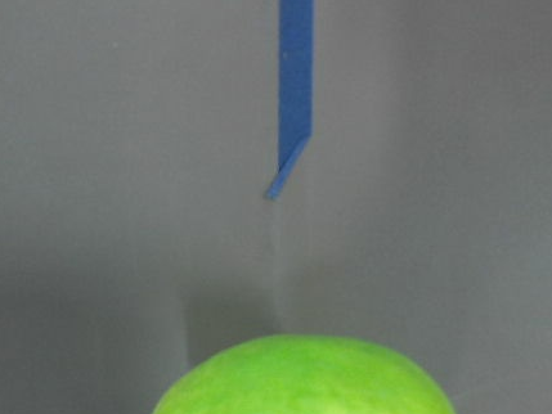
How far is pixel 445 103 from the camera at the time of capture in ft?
0.604

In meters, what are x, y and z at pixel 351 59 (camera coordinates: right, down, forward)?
(0.022, -0.043, 0.179)

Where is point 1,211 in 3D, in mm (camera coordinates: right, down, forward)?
(-79, 1, 170)

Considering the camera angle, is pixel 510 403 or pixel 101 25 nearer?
pixel 101 25

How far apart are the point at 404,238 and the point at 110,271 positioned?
0.090 metres

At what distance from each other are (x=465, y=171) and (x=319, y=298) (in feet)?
0.194

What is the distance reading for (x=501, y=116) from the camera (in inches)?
7.35

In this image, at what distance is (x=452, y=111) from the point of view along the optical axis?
184 millimetres

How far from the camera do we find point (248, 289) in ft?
0.594

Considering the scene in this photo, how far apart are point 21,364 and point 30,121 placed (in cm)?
7.2

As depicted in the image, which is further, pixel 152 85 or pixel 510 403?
pixel 510 403

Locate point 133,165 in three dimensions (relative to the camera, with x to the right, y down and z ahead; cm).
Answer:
(-4.2, -1.2, 17.3)

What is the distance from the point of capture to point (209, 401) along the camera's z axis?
0.145m

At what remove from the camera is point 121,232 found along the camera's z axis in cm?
17.5

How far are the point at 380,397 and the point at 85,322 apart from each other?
0.089 meters

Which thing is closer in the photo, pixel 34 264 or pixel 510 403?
pixel 34 264

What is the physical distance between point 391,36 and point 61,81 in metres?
0.096

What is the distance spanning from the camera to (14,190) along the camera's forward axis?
0.556 feet

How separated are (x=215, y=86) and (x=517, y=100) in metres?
0.091

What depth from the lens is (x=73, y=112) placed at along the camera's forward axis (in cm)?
17.0

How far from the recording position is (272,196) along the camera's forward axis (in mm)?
180
